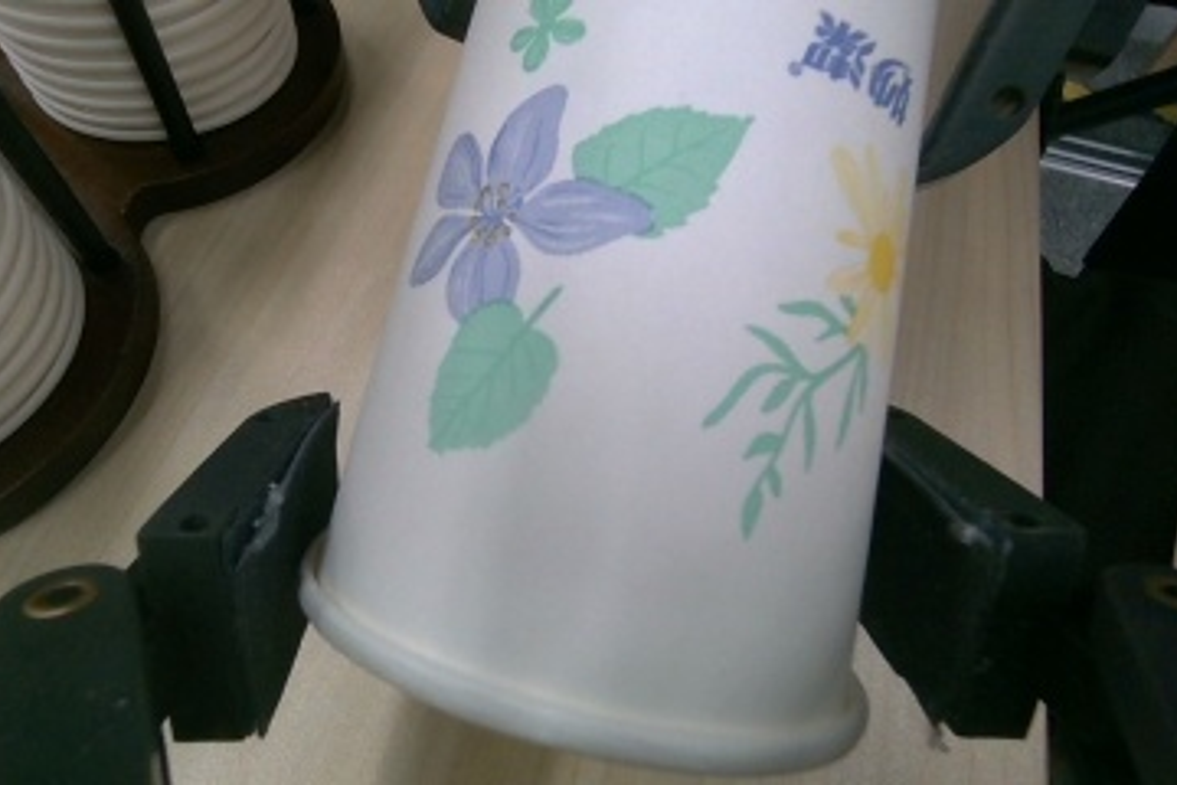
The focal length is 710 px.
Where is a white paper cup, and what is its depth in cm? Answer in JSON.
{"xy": [586, 567], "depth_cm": 5.2}
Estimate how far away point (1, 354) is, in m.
0.135
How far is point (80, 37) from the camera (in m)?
0.157
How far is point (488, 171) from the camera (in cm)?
6.2
